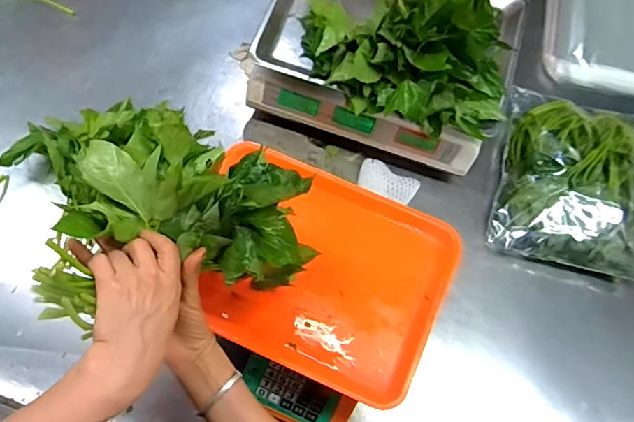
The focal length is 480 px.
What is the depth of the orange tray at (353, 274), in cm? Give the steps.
Opposite edges: (203, 274), (418, 363)
Physical size ≈ 27.6 cm
Size in pixels = √((418 − 203)² + (363 − 274)²) = 233 px
Distance = focal length × physical size / size in pixels = 480 × 27.6 / 233 = 56.9 cm
